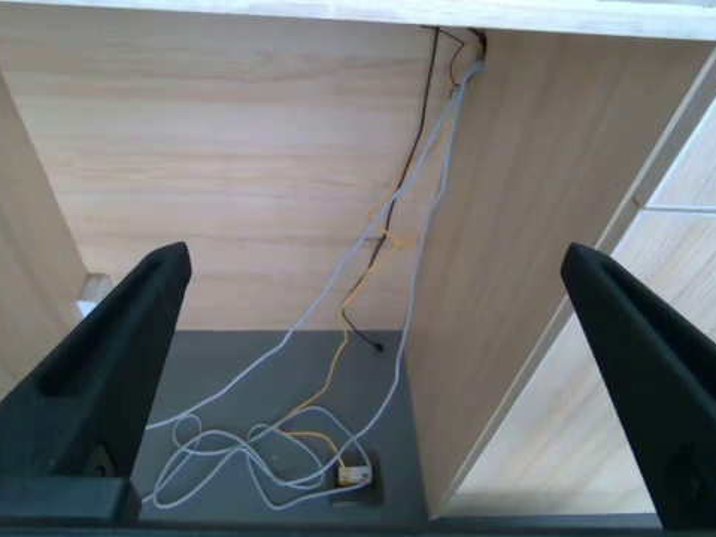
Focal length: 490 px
[request] Guess how far pixel 160,460 is from the lens.
A: 101.6 cm
B: 60.6 cm
C: 170.4 cm
D: 36.1 cm
[reply] A
[request] What distance is pixel 573,139 from the camera at?
A: 201.9 cm
B: 50.6 cm
C: 101.0 cm
[reply] B
[request] Pixel 449,433 is how far from pixel 549,114?
A: 105.7 cm
B: 55.1 cm
C: 202.5 cm
[reply] B
[request] does pixel 449,433 sit further than 40 cm away from the lens
A: No
B: Yes
[reply] B
